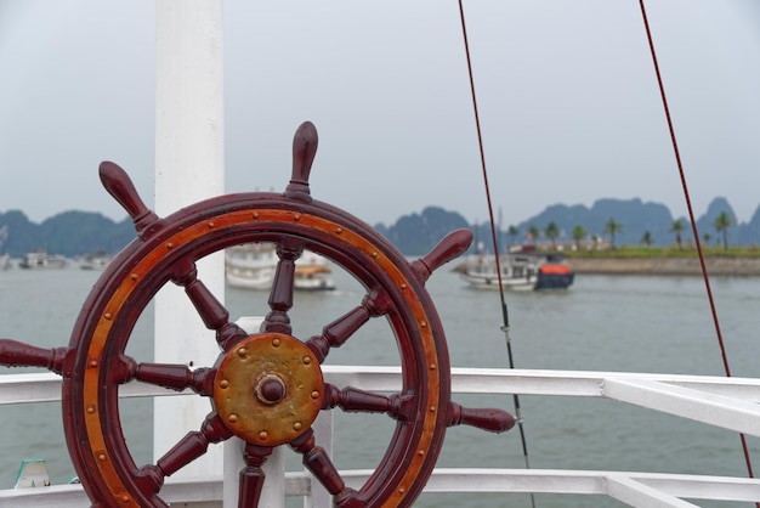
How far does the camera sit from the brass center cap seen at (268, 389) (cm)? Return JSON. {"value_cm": 235.2}
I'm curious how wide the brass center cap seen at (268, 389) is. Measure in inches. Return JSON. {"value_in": 8.2}
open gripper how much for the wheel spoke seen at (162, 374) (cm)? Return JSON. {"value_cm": 4.1}
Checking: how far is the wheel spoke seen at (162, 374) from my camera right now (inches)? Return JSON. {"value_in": 95.3}
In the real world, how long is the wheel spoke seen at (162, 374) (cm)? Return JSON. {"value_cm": 19.6}
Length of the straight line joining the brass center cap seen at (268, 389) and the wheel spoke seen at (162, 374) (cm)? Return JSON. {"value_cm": 21.8}
